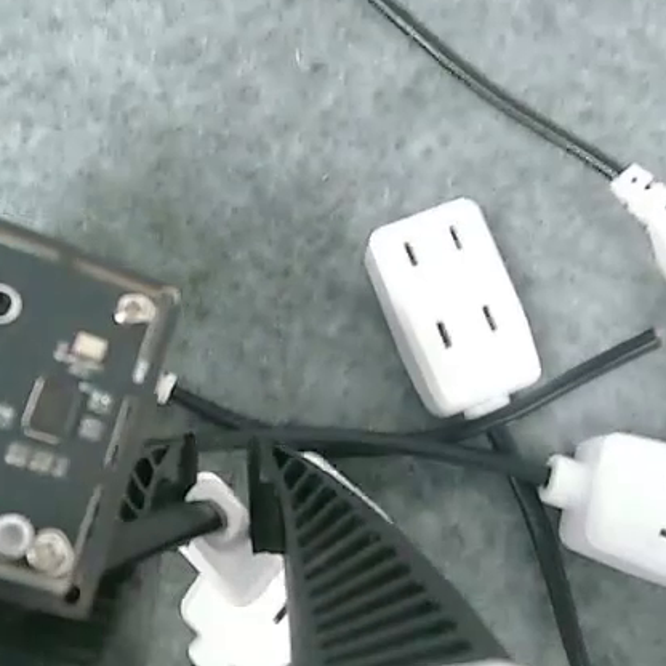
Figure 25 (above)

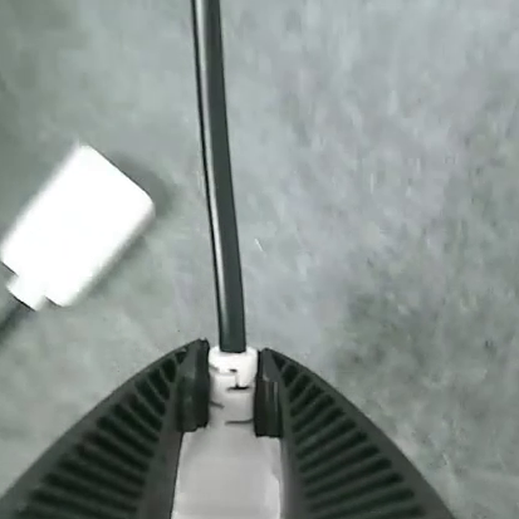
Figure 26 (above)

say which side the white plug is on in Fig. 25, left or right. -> right
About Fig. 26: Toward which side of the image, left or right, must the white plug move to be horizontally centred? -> right
